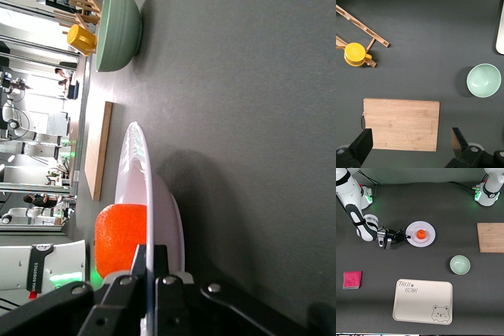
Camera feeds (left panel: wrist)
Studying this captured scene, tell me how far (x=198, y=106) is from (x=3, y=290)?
30.86 inches

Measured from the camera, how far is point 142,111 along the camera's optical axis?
370 millimetres

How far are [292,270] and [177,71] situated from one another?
0.211 meters

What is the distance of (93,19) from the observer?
926 mm

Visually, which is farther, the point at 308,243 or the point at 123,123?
the point at 123,123

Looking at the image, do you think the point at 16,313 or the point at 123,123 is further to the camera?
the point at 123,123

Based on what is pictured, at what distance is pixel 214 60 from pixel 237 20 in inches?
1.24

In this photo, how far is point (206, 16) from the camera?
0.726 ft

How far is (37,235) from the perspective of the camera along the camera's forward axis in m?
1.303

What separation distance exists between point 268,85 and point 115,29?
30.7 cm

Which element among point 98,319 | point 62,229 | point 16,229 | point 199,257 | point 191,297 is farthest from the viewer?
point 62,229

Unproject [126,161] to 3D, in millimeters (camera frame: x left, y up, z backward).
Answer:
(43, 7, -280)

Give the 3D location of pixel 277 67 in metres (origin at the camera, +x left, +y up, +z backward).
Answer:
(-0.057, 0.052, -0.142)

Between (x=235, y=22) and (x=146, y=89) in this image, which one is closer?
(x=235, y=22)

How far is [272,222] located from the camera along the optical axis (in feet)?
0.441

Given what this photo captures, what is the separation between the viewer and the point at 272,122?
0.462 feet

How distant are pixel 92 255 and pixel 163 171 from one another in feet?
1.612

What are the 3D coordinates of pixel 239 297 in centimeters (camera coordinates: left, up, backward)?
(-2.8, -5.0, -10.5)

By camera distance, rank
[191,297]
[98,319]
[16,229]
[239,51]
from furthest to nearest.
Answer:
[16,229] → [239,51] → [191,297] → [98,319]

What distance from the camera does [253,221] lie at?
14.7 cm

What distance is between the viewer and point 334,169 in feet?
0.350

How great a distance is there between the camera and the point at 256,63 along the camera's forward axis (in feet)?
0.516

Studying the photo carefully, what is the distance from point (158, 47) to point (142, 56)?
0.067m
